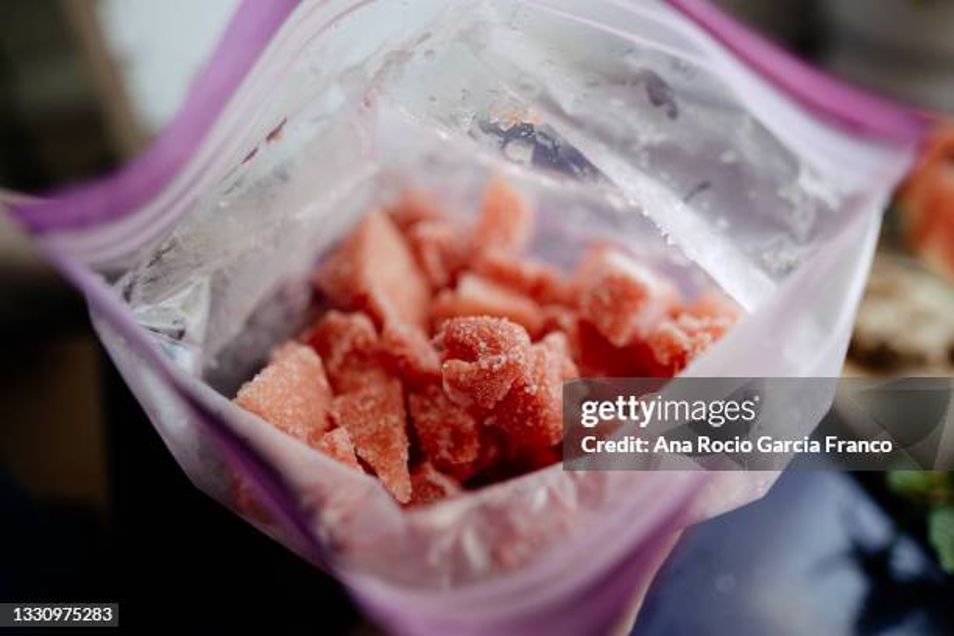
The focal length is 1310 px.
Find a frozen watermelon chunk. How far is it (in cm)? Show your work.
Location: (378, 432)
Opposite edges: (362, 388), (406, 502)
Apparent size = √((406 - 362)² + (502 - 388)²) = 122 px
Physical size ≈ 3.2 cm
Depth = focal length × physical size / apparent size = 1310 × 3.2 / 122 = 34.4 cm
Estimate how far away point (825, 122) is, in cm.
35.9
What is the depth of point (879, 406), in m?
0.37
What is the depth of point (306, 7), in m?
0.35
